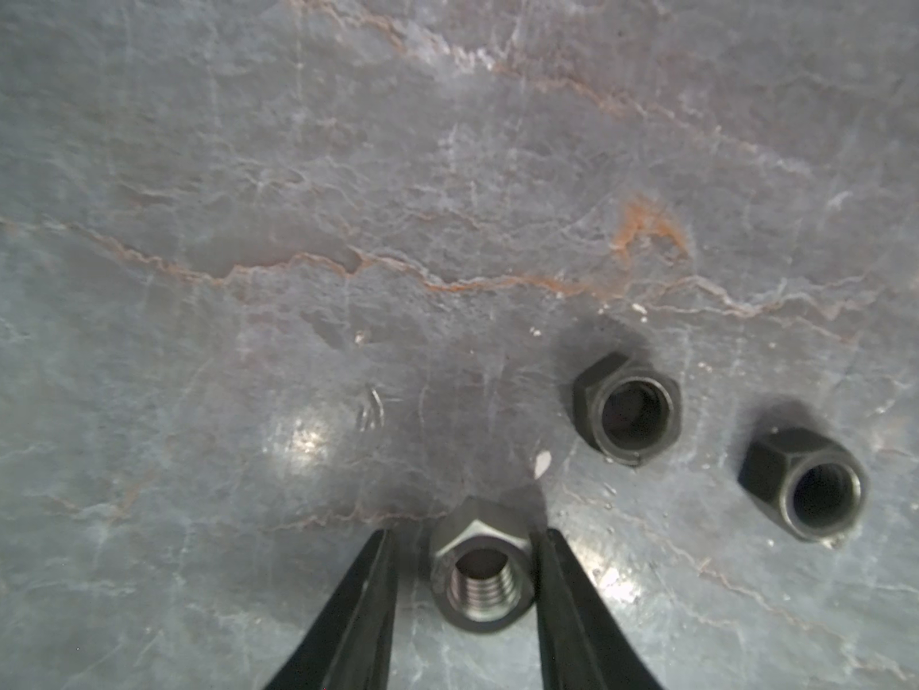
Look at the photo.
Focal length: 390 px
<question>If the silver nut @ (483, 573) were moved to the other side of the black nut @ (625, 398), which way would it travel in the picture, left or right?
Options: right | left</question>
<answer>right</answer>
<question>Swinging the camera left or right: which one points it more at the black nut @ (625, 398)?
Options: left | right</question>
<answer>right</answer>
